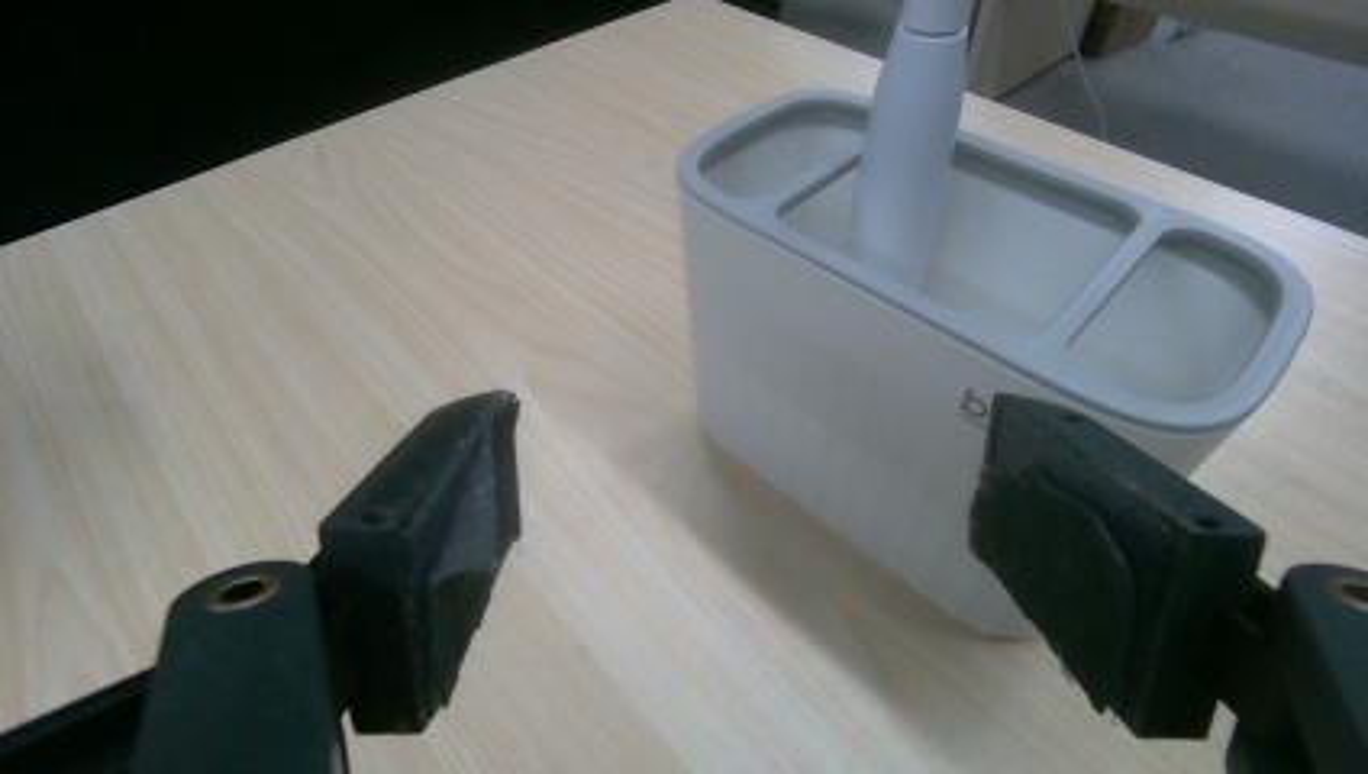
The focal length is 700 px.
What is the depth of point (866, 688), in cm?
21.0
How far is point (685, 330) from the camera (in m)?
0.316
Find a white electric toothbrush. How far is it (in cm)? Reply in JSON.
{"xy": [917, 91], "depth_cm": 17.0}
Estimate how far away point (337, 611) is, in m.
0.064
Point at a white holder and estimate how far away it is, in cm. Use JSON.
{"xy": [1098, 304], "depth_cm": 15.7}
